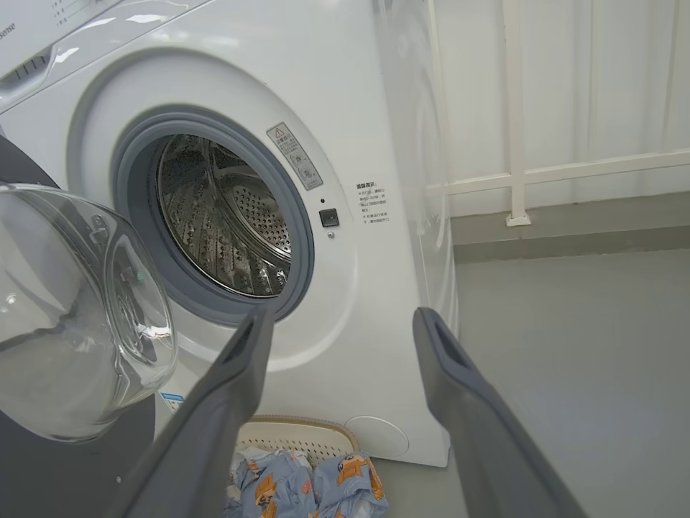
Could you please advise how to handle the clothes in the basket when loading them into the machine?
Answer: Grip the fabric gently, lift it clear of the basket and place it fully inside the opening so that nothing hangs out.
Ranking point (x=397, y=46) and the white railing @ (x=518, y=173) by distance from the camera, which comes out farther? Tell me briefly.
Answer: The white railing @ (x=518, y=173), by depth.
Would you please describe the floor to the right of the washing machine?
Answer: A smooth, plain grey floor
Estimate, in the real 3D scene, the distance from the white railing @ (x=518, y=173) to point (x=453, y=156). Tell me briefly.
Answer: Best guess: 0.198 m.
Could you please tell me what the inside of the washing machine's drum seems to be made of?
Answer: Shiny perforated metal
